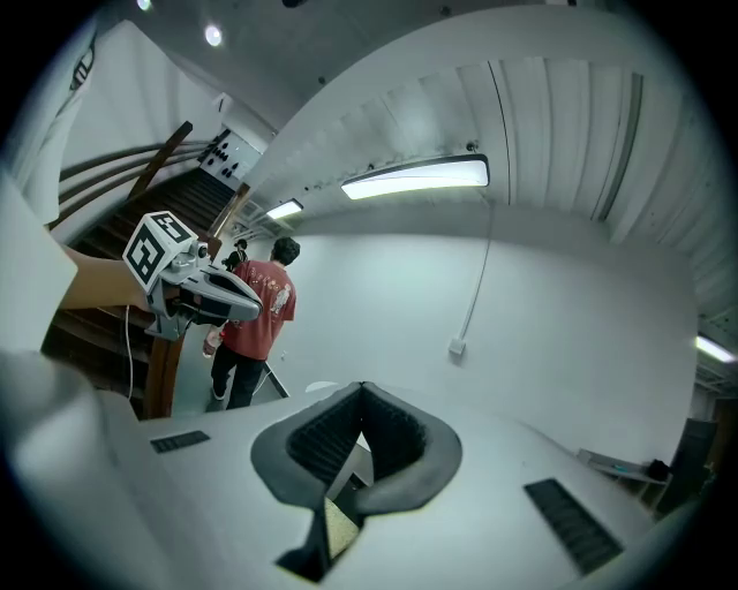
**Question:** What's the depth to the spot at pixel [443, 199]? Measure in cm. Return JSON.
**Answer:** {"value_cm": 146.7}

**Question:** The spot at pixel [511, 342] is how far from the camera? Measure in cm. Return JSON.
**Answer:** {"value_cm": 84.8}

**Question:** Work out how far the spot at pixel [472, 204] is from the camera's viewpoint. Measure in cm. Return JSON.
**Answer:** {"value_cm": 132.0}

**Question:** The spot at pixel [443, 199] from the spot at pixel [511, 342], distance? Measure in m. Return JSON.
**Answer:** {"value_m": 1.354}

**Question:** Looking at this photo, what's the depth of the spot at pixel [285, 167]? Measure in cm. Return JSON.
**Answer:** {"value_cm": 182.8}

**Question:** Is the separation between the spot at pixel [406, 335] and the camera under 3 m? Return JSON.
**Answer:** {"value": true}

